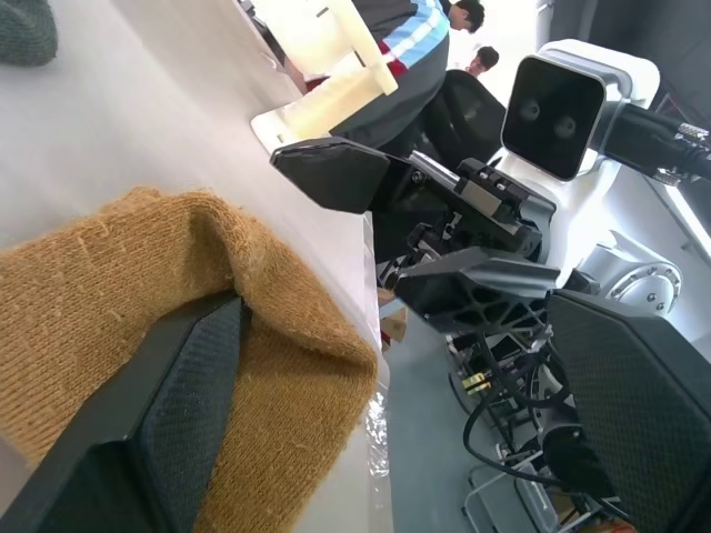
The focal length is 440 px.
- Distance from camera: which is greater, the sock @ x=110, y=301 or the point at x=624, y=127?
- The point at x=624, y=127 is the more distant one.
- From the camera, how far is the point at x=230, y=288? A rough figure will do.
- That's 10 cm.
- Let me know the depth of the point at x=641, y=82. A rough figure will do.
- That's 15 cm.
